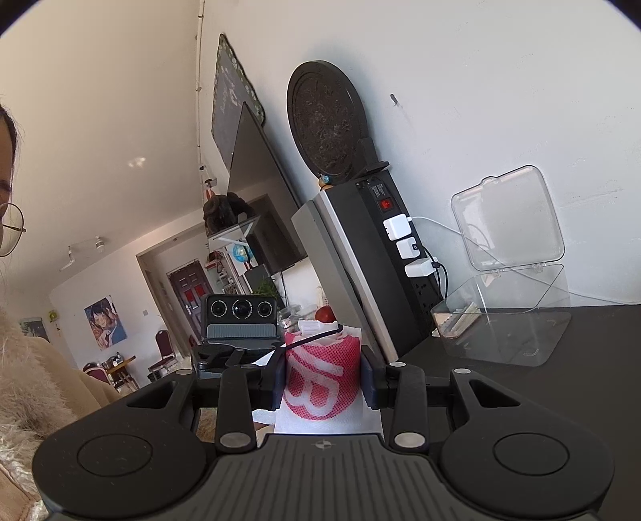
Of the point at 144,207 and the point at 299,288, which one is farther from the camera?
=> the point at 144,207
what is distance between the point at 239,46 and the point at 299,288
Roughly is fine. Spell it out.
=> one hundred fifty-nine centimetres
Which of these is closer to the viewer: the point at 291,107 or the point at 213,244?
=> the point at 291,107
What depth does the camera see the point at 184,91 at? Roughly is fine. Spell it out.
=> two hundred fourteen centimetres
How far off is the point at 363,233 from whoever took this picture? Roughly is fine. Spell it out.
=> seventy-three centimetres
Work out how far the point at 184,91 is from the point at 144,207. Roughly is fine. Spell it out.
=> two hundred fifty-eight centimetres
If I'm looking through this camera, how far away is the point at 239,46? Roughly is fine. Spell it out.
=> one hundred fourteen centimetres
